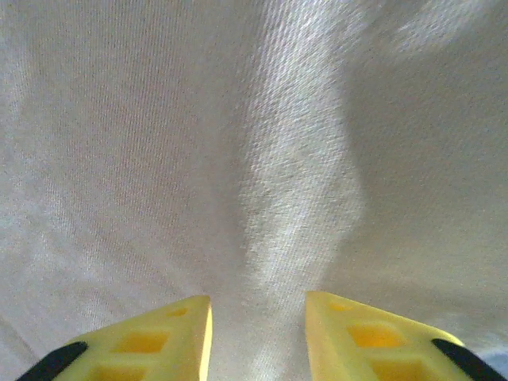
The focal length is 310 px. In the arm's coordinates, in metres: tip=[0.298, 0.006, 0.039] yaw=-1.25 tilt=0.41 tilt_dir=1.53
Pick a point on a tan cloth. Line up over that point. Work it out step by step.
Tan cloth: at (249, 154)
Going straight down, the gripper lands at: (285, 263)
Error right in the picture ≈ -0.013 m
Error up in the picture ≈ 0.041 m
Picture right, in the arm's axes = (cos(yaw), sin(yaw)) = (cos(-1.25), sin(-1.25)) = (0.315, -0.949)
Picture up, in the arm's axes = (-sin(yaw), cos(yaw)) = (0.949, 0.315)
Move = error right × picture right + error up × picture up = -0.013 × (0.315, -0.949) + 0.041 × (0.949, 0.315) = (0.035, 0.025) m
New position = tip + move = (0.298, 0.006) + (0.035, 0.025) = (0.333, 0.031) m
Distance to move = √(0.035² + 0.025²) = 0.043 m
Lined up before moving (within 0.02 m)? 0.043 ≥ 0.02, so no
